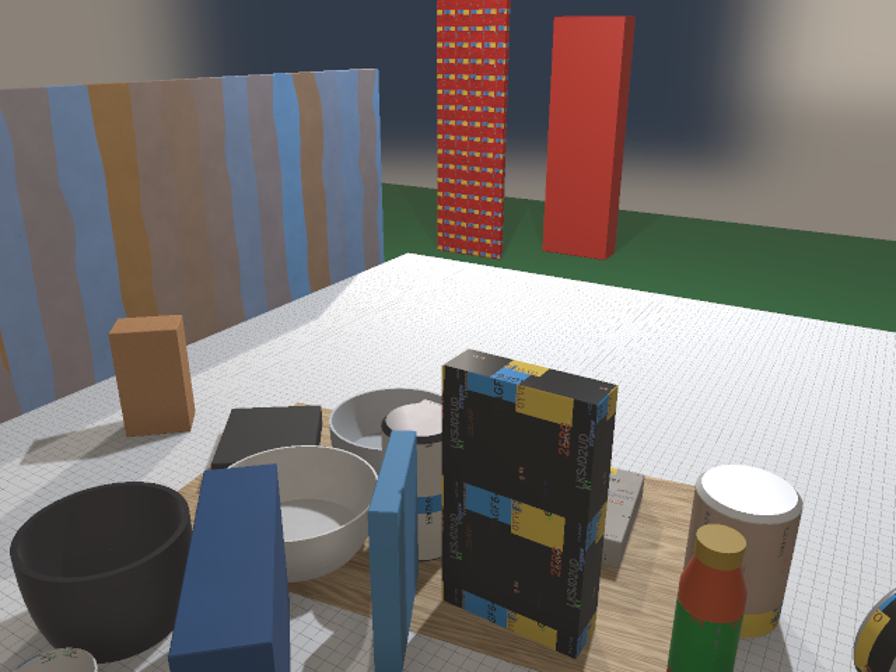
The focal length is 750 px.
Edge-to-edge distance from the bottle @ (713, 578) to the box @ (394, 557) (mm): 184 millimeters
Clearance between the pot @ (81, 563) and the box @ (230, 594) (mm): 18 millimeters
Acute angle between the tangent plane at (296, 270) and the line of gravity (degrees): 0 degrees
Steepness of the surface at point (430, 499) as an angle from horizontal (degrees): 90 degrees
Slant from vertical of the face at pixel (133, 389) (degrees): 0 degrees
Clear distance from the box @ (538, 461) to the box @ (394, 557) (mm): 22 millimeters
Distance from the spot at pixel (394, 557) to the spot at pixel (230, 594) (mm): 112 millimeters
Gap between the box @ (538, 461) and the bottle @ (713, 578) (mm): 58 millimeters
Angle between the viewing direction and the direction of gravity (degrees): 68 degrees
